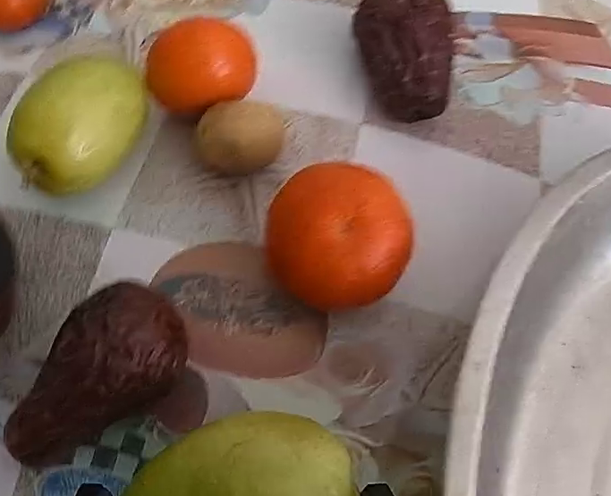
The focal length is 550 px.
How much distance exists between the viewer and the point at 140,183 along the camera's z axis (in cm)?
17.7

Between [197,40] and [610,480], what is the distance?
18.8 centimetres

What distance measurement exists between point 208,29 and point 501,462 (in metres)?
0.157

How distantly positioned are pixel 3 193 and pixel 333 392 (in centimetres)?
13.2

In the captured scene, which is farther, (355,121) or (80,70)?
(355,121)

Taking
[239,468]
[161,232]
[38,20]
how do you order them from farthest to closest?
[38,20]
[161,232]
[239,468]

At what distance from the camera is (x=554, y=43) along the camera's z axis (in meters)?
0.217

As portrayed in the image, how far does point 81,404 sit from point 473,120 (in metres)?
0.165

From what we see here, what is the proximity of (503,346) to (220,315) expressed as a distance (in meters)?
0.080

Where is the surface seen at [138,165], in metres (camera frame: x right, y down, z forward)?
(-0.056, -0.029, 0.180)

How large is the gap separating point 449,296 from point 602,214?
0.058 metres

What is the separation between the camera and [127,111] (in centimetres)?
15.7

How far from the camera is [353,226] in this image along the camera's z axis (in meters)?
0.137

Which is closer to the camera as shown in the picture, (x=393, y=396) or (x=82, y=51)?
(x=393, y=396)

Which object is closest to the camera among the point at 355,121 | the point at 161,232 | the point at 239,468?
the point at 239,468

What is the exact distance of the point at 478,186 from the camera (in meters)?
0.185

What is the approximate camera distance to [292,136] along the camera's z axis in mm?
189

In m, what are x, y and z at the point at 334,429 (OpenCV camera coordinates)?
(0.008, 0.049, 0.145)

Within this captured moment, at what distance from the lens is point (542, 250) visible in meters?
0.139

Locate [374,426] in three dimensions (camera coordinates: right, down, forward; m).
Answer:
(0.020, 0.049, 0.146)

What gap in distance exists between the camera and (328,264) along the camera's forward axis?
0.448 feet

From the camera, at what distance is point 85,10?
219 millimetres

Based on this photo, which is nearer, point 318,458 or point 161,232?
point 318,458
